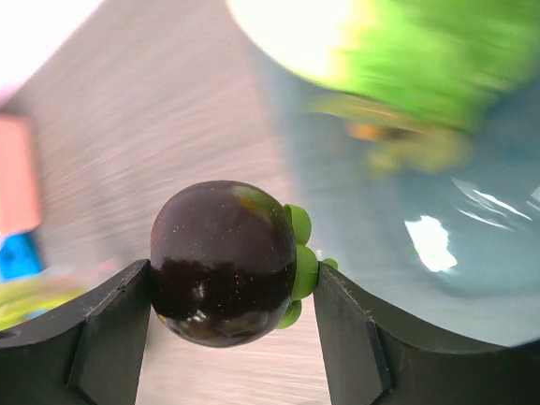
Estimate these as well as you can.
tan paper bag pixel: No tan paper bag visible
glossy round dark fruit pixel: (217, 267)
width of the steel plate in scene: No steel plate visible
